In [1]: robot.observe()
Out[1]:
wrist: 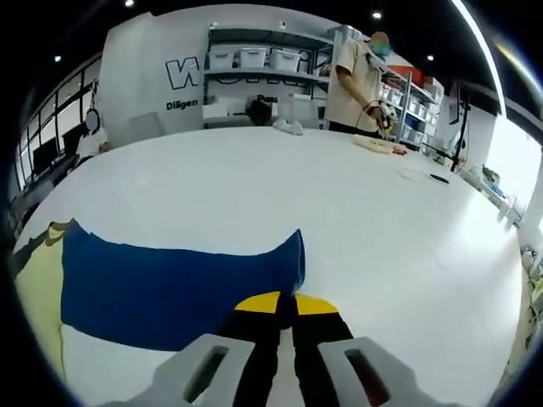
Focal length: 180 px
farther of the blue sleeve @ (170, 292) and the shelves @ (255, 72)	The shelves
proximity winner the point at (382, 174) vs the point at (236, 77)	The point at (382, 174)
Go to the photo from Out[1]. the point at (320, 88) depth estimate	220cm
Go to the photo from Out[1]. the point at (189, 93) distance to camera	174cm
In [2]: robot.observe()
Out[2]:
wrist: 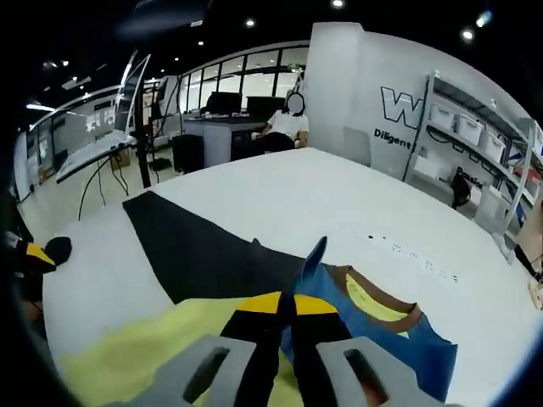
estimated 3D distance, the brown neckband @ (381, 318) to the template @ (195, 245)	27cm
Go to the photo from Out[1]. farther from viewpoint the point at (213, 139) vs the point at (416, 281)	The point at (213, 139)
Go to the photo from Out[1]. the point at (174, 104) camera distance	174cm
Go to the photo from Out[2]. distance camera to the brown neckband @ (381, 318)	16cm
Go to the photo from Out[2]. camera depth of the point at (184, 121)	212cm
